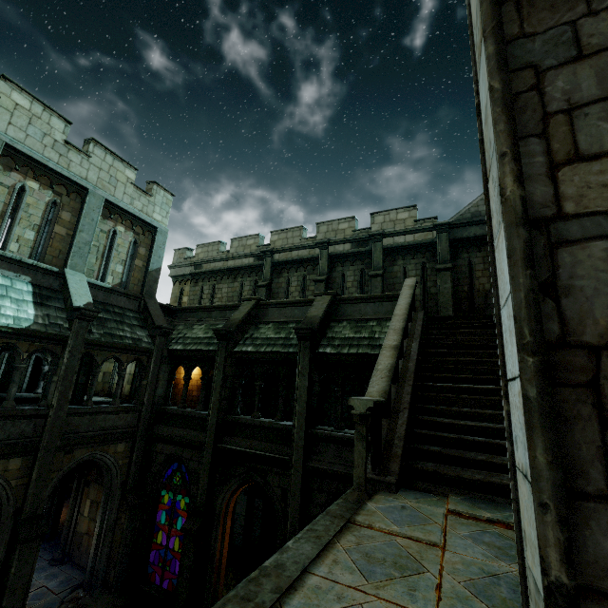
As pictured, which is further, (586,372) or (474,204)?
(474,204)

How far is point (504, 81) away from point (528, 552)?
2756 millimetres

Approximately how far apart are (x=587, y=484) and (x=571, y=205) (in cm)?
131

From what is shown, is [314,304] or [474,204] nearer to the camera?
[314,304]

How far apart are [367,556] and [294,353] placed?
7969mm

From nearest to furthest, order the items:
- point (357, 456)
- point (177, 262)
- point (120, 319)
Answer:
point (357, 456)
point (120, 319)
point (177, 262)

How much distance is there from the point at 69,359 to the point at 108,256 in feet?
16.0

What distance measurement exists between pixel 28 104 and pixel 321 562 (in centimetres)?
1527

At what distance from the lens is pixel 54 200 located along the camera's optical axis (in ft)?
36.4

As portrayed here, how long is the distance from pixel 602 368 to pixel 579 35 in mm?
1913

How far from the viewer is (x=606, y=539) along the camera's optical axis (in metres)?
1.22

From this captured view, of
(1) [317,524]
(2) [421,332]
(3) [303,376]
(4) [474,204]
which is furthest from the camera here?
(4) [474,204]

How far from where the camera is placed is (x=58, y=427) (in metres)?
9.53

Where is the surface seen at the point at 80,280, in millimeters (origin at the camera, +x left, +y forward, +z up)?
(8256, 11219, 859)

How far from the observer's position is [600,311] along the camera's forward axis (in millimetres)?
1403

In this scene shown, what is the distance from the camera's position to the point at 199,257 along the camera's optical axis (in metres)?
20.3

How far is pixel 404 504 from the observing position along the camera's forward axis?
3916mm

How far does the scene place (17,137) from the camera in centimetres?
1007

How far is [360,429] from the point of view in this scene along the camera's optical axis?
14.1 feet

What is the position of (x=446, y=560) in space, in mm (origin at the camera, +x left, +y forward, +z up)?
(-1288, 2738, -2306)

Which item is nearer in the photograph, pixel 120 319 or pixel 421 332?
pixel 421 332

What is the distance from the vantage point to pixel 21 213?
10.2m

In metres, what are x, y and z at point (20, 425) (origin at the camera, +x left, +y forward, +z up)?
(8.29, 8.88, -3.54)
